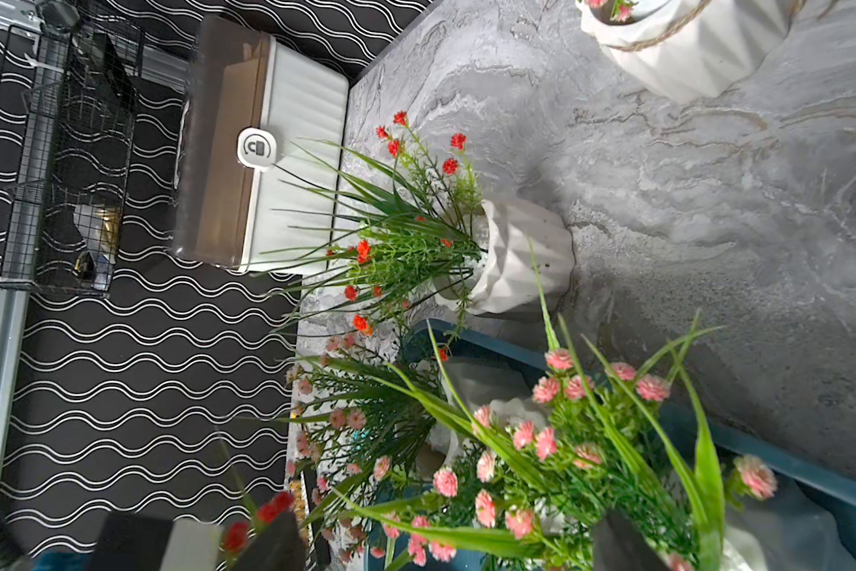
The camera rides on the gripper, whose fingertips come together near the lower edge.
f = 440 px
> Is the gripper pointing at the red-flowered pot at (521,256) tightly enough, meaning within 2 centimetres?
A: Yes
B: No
B
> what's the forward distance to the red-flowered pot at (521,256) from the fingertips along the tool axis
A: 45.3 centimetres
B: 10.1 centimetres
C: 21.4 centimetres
C
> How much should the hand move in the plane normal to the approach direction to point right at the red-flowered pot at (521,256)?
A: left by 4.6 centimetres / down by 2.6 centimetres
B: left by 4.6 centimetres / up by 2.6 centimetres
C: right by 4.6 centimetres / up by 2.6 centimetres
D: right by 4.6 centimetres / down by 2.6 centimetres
D
